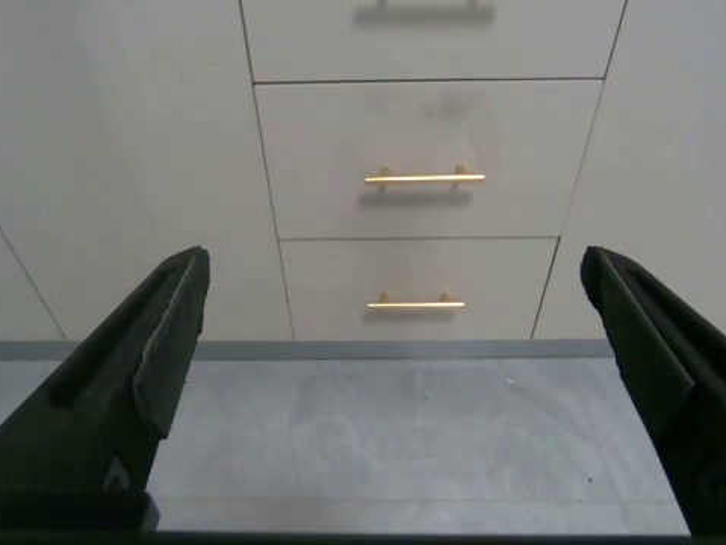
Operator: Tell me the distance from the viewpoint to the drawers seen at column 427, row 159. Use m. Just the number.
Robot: 0.598
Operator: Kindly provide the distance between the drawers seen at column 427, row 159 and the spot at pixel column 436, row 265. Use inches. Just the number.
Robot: 6.8
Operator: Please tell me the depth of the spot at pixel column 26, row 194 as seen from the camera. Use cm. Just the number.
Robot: 64.0
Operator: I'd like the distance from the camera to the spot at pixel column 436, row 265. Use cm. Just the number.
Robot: 71.0
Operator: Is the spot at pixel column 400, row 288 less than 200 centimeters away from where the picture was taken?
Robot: yep
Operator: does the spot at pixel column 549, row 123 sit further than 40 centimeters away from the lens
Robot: yep
